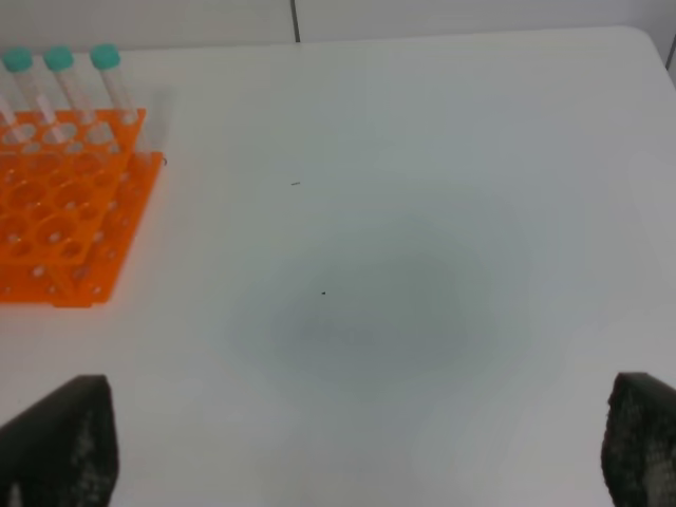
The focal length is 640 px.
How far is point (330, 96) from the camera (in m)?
0.525
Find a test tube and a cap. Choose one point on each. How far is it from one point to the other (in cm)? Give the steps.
Test tube: pixel (17, 60), depth ≈ 41.1 cm
Cap: pixel (104, 55), depth ≈ 41.3 cm
Difference in the image plane ≈ 5.4 cm
Depth difference = 41.3 - 41.1 = 0.2 cm
Straight-line distance = sqrt(difference in the image plane^2 + depth difference^2) = sqrt(5.4^2 + 0.2^2) = 5.4 cm
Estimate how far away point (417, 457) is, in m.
0.325
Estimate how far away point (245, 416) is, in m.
0.339
